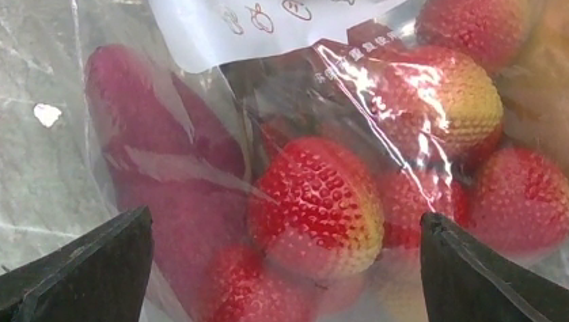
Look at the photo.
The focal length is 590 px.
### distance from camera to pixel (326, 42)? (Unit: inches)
I'd estimate 7 inches.

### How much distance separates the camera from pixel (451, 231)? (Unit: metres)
Roughly 0.13 metres.

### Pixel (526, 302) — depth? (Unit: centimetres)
9 centimetres.

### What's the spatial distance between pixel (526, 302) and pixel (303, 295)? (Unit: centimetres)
9 centimetres

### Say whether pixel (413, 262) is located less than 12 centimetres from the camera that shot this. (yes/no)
No.

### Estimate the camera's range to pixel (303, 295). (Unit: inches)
About 7 inches.

